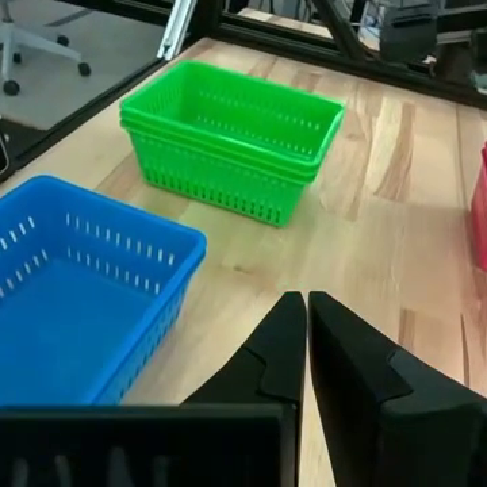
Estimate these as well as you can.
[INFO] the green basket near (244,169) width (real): 15 cm
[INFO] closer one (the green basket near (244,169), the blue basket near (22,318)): the blue basket
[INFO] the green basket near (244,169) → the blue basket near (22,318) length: 17 cm
